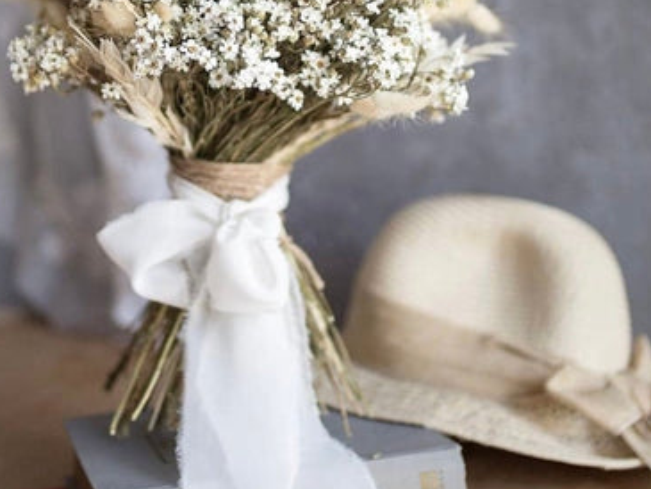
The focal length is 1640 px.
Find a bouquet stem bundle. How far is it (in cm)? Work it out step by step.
Position in the image: (166, 322)
Edges: (123, 432), (284, 172)
Apparent size = √((284 - 123)² + (432 - 172)²) = 306 px
Real size ≈ 15.8 cm
Depth = focal length · real size / apparent size = 1640 · 15.8 / 306 = 84.7 cm
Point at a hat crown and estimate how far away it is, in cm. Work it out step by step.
Position in the image: (503, 277)
Edges: (375, 241), (628, 313)
Apparent size = √((628 - 375)² + (313 - 241)²) = 263 px
Real size ≈ 15.7 cm
Depth = focal length · real size / apparent size = 1640 · 15.7 / 263 = 97.9 cm
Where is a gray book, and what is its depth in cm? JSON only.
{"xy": [148, 482], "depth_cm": 79.7}
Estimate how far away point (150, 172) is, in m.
1.203
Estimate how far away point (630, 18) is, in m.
1.068
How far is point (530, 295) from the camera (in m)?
0.974
